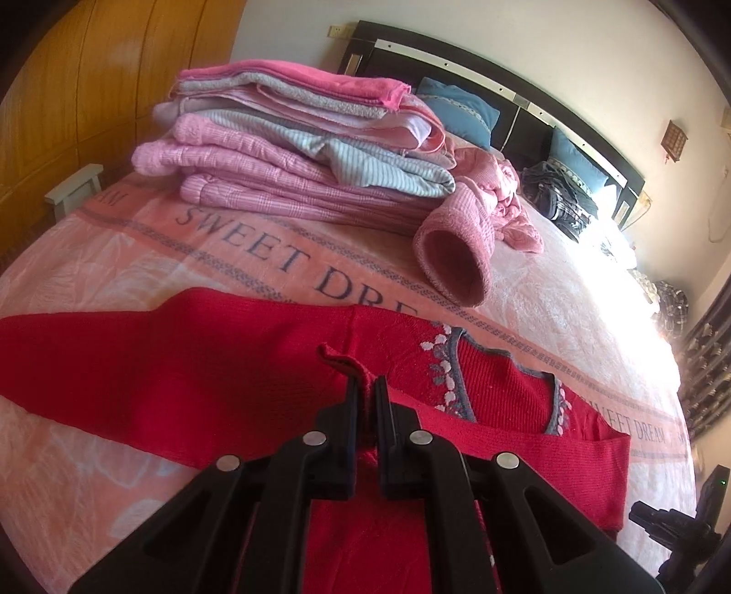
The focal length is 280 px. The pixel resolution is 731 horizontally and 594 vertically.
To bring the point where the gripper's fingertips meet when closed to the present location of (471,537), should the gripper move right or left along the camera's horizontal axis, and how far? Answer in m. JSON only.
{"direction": "right", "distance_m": 0.021}

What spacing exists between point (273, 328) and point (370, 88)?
305mm

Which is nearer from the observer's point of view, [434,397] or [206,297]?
[206,297]

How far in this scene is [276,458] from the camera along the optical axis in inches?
2.55

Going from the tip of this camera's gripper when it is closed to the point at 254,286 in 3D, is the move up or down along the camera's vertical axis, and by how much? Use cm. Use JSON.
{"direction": "up", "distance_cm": 5.8}

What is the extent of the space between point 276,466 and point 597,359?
0.560 metres

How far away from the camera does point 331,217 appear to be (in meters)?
0.363

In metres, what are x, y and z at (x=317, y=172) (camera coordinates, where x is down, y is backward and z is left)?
(-0.168, -0.309, 0.058)

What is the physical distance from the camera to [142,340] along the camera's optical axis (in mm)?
165

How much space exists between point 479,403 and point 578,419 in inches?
6.72

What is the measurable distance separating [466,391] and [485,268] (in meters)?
0.137

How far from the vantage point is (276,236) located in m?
0.311

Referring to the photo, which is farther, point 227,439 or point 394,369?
point 394,369

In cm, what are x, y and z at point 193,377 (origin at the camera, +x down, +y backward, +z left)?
(4.6, -16.5, 12.0)

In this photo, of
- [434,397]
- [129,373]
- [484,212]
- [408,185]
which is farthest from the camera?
[484,212]

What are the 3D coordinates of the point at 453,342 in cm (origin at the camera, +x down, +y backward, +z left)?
(3.3, -27.8, -9.2)

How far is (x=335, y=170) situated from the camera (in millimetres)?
300

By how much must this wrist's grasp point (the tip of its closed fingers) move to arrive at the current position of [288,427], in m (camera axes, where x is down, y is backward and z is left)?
(0.045, -0.045, 0.052)

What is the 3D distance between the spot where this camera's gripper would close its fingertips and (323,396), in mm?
79

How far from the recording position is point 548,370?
1.019ft

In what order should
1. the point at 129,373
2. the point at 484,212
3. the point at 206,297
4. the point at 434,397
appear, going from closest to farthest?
the point at 129,373
the point at 206,297
the point at 434,397
the point at 484,212

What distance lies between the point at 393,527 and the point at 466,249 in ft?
0.927

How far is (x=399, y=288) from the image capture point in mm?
321

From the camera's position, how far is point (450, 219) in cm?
28.3

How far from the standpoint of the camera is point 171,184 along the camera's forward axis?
34.0 cm

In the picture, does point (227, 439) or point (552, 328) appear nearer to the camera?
point (227, 439)

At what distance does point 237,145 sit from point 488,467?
0.366 meters
